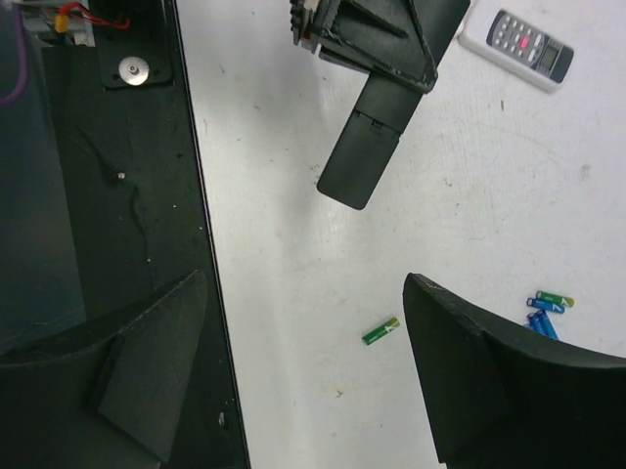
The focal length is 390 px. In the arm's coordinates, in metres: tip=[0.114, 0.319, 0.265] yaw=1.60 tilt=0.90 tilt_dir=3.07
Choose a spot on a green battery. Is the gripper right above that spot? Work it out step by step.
Green battery: at (392, 324)
Where the gripper would land: (276, 257)
Gap right in the picture ~ 0.125 m
Gap up in the picture ~ -0.073 m
Picture right, in the arm's axes = (cos(yaw), sin(yaw)) = (cos(1.60), sin(1.60)) = (-0.029, 1.000)
Picture up, in the arm's axes = (-sin(yaw), cos(yaw)) = (-1.000, -0.029)
Move = gap right * picture right + gap up * picture up = 0.125 * (-0.029, 1.000) + (-0.073) * (-1.000, -0.029) = (0.069, 0.127) m
Target = tip + move = (0.114, 0.319) + (0.069, 0.127) = (0.183, 0.446) m
Distance to move = sqrt(0.069**2 + 0.127**2) = 0.145 m
Lined up (within 0.02 m)? 0.145 >= 0.02, so no
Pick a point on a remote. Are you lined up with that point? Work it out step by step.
Remote: at (494, 33)
Where the gripper would land: (276, 257)
Gap right in the picture ~ 0.238 m
Gap up in the picture ~ 0.248 m
Picture right, in the arm's axes = (cos(yaw), sin(yaw)) = (cos(1.60), sin(1.60)) = (-0.029, 1.000)
Picture up, in the arm's axes = (-sin(yaw), cos(yaw)) = (-1.000, -0.029)
Move = gap right * picture right + gap up * picture up = 0.238 * (-0.029, 1.000) + 0.248 * (-1.000, -0.029) = (-0.255, 0.231) m
Target = tip + move = (0.114, 0.319) + (-0.255, 0.231) = (-0.141, 0.550) m
Distance to move = sqrt((-0.255)**2 + 0.231**2) = 0.344 m
Lined up (within 0.02 m)? 0.344 >= 0.02, so no
